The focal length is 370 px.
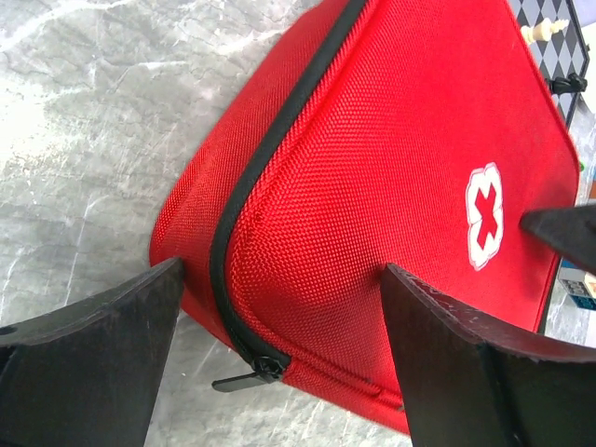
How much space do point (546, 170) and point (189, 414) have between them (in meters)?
0.28

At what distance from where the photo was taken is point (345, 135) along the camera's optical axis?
0.14 meters

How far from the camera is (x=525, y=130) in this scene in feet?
0.76

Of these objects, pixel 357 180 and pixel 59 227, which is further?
pixel 59 227

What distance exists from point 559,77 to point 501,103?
32.0 cm

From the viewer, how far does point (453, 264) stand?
0.19m

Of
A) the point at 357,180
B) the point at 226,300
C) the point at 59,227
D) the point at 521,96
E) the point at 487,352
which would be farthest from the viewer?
the point at 521,96

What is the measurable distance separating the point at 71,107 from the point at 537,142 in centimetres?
27.5

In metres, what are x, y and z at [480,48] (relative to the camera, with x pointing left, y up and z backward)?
(-0.098, 0.094, -0.192)

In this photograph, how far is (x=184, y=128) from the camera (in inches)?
7.74

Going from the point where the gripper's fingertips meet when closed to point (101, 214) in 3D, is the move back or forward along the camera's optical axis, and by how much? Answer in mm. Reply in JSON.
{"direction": "forward", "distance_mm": 25}

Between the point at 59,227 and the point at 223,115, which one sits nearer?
the point at 59,227

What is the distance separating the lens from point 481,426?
2.75 inches

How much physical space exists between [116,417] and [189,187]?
102 millimetres

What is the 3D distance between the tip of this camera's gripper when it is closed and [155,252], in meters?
0.07

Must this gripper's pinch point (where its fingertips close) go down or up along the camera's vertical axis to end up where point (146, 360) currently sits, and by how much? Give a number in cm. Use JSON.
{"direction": "down", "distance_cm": 2.4}

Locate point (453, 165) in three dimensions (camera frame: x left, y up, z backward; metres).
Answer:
(-0.079, 0.031, -0.183)

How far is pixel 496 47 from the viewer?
20.3cm

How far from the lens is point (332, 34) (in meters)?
0.14

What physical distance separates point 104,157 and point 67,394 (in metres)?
0.13

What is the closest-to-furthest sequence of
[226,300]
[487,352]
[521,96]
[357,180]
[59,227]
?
[487,352] → [226,300] → [357,180] → [59,227] → [521,96]

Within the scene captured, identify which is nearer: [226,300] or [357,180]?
[226,300]

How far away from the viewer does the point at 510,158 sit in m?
0.22

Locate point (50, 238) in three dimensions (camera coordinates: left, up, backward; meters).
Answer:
(0.111, -0.006, -0.163)

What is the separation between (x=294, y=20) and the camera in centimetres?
23.5

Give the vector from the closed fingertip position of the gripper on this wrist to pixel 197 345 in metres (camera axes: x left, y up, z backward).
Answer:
(0.051, -0.051, -0.059)

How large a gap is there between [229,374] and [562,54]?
53.9 centimetres
